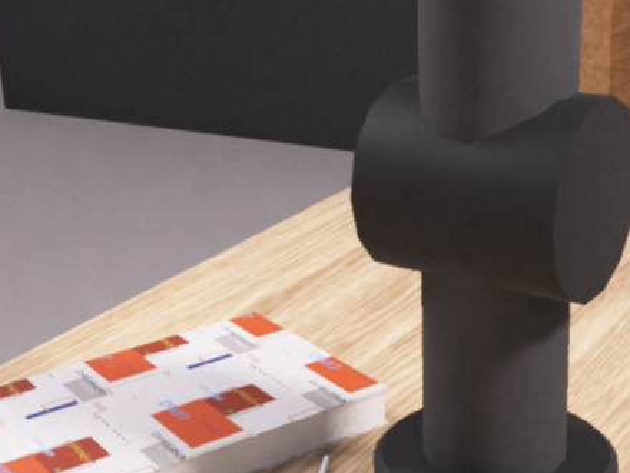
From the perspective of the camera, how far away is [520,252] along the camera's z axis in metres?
0.497

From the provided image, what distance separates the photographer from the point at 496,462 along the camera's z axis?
21.72 inches

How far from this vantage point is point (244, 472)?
64.2 centimetres

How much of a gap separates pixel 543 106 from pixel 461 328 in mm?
105

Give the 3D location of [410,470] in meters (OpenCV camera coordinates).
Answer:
(0.045, 0.111, 0.571)

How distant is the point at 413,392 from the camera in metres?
0.727

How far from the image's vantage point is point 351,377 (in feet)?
2.292

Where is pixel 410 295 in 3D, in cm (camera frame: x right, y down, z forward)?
(6.9, 4.3, 87.4)

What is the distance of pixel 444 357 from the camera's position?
54.8cm

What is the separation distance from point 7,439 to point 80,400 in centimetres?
5.3

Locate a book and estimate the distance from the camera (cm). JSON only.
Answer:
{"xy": [151, 426], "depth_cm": 65.3}

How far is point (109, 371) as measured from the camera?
72.1 centimetres

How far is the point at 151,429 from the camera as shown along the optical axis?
25.59 inches
